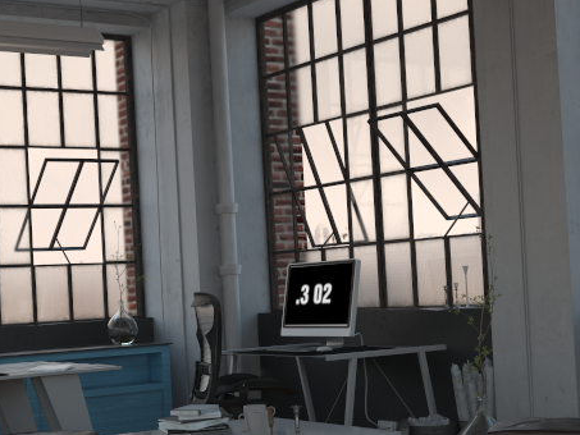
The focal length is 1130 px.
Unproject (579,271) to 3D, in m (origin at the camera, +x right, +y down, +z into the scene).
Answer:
(1.51, 0.29, 6.19)

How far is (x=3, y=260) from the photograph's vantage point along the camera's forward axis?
8317 millimetres

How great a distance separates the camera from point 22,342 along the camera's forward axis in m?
8.19

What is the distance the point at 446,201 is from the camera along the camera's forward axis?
760 cm

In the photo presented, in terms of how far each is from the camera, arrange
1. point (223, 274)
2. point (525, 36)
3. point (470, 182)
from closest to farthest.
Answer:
point (525, 36) → point (470, 182) → point (223, 274)

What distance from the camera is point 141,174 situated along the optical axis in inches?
355

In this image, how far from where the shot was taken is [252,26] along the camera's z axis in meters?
8.84

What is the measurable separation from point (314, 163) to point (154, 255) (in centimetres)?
154

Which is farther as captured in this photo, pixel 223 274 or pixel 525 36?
pixel 223 274

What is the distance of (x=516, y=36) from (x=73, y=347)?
387cm

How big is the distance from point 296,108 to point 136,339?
7.12ft

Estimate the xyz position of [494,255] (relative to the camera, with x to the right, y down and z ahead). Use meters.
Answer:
(1.14, 0.22, 6.55)

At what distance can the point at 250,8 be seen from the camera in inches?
336

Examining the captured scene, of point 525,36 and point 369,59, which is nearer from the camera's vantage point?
point 525,36

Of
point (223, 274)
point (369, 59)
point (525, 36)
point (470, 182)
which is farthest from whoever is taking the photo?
point (223, 274)

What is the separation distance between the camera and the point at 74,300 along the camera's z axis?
8.65 metres

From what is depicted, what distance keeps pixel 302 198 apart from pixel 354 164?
652 millimetres

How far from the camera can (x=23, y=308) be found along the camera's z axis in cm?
838

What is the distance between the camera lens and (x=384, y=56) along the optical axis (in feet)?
25.4

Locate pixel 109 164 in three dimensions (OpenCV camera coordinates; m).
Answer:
(-1.38, -0.41, 8.60)

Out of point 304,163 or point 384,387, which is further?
point 304,163

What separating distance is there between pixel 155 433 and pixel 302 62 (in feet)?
13.2

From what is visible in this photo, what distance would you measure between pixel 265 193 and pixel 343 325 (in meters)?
2.06
